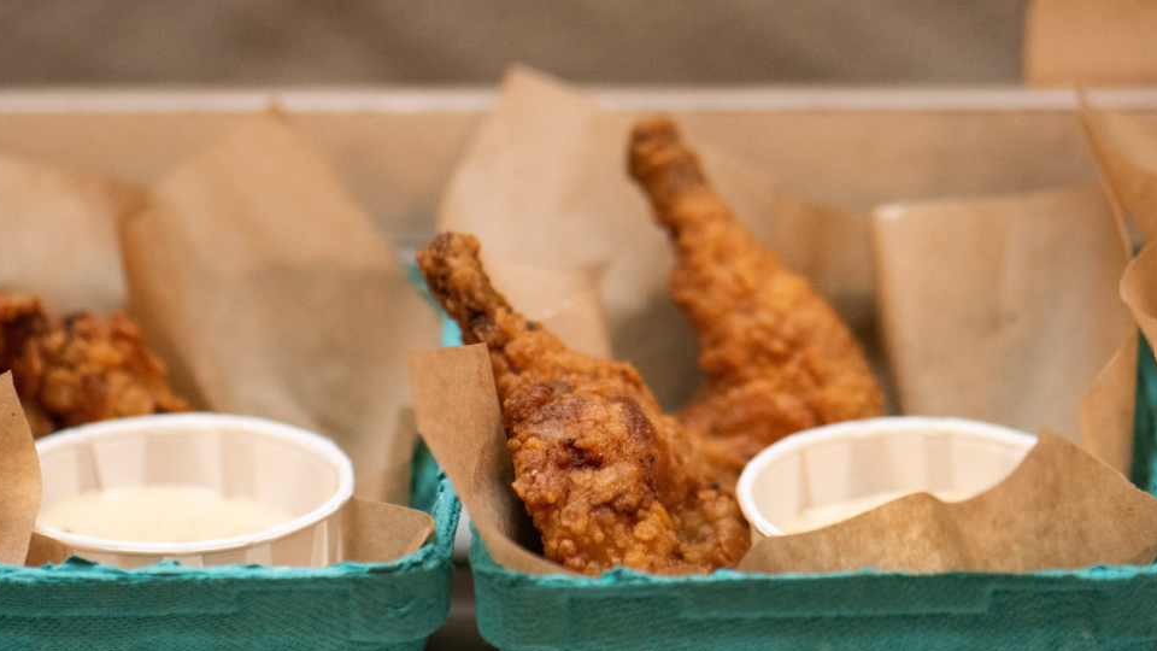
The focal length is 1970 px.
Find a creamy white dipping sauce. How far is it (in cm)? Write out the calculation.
Pixel: (160, 516)
Edges: (40, 512), (291, 516)
Size in pixels = √((291 − 40)² + (516 − 512)²) = 251 px
Real size ≈ 5.3 cm
Distance from the camera = focal length × real size ÷ size in pixels = 1970 × 5.3 ÷ 251 = 41.6 cm
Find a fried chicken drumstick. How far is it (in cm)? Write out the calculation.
Pixel: (746, 318)
Edges: (645, 121), (802, 429)
Size in pixels = √((802 − 645)² + (429 − 121)²) = 346 px
Real size ≈ 8.0 cm
Distance from the camera = focal length × real size ÷ size in pixels = 1970 × 8.0 ÷ 346 = 45.5 cm
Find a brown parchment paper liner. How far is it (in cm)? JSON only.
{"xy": [891, 533], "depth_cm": 35.0}
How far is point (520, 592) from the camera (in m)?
0.34
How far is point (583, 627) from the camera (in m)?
0.34
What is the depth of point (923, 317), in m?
0.47
